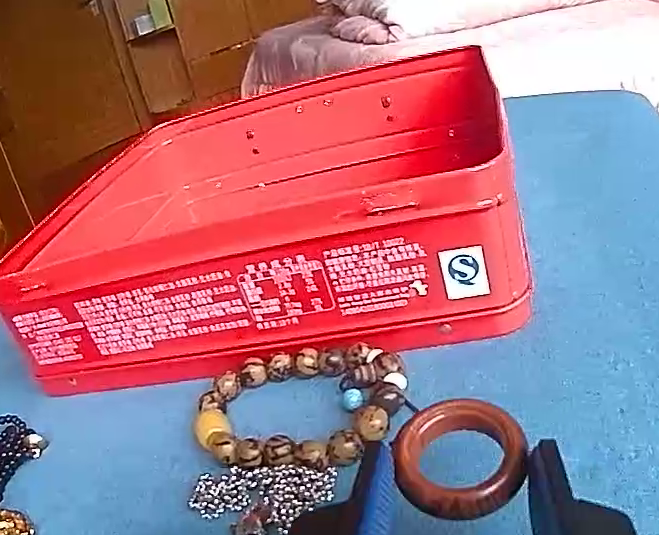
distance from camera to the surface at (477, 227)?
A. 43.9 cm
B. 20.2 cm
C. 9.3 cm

B.

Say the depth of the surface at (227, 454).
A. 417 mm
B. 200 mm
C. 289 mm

B.

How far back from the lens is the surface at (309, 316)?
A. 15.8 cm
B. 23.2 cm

B.

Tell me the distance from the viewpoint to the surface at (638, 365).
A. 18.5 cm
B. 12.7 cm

A.

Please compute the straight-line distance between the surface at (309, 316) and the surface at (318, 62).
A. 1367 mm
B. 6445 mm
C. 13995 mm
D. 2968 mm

A.

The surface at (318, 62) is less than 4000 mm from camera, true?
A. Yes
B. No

A.

